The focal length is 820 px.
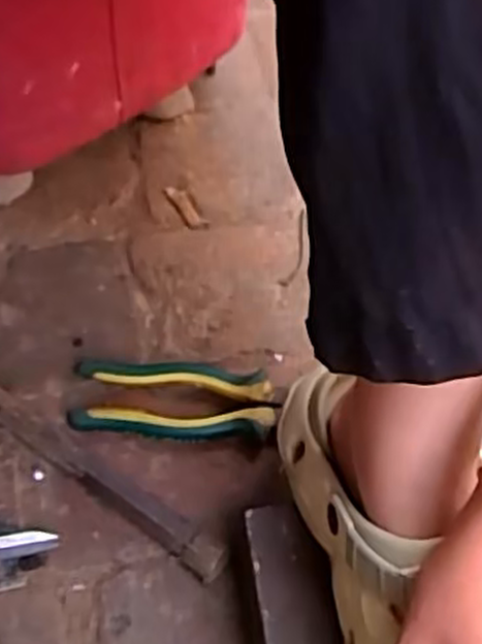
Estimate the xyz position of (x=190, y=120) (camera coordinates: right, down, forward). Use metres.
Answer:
(-0.040, -0.162, 0.676)

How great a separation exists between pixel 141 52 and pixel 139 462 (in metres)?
0.264

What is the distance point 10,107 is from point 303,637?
34.2cm

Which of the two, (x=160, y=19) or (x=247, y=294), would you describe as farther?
(x=247, y=294)

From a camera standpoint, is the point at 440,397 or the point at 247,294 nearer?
the point at 440,397

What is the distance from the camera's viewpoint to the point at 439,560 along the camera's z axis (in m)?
0.307

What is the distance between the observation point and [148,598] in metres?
0.478

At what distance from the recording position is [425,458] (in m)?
0.337

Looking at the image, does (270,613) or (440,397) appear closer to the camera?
(440,397)

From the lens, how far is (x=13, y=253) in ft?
1.964

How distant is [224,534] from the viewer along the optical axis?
1.647 ft

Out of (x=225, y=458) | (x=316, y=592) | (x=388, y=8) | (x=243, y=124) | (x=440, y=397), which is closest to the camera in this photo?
(x=388, y=8)

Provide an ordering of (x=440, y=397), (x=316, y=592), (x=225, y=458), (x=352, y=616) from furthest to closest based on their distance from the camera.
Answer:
1. (x=225, y=458)
2. (x=316, y=592)
3. (x=352, y=616)
4. (x=440, y=397)

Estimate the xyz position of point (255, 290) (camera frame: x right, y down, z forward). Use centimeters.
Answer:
(1.1, -2.3, 60.0)

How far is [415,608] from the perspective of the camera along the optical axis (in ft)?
1.001

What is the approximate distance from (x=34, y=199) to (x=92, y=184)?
0.144 ft

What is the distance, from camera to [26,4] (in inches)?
18.34

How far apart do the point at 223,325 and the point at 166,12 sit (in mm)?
207

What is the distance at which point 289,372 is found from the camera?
568mm

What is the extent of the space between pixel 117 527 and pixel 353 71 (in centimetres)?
36.6

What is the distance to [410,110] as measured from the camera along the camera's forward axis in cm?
19.8

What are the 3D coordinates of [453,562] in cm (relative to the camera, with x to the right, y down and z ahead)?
(8.0, 9.1, 30.1)

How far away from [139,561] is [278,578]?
0.103 m
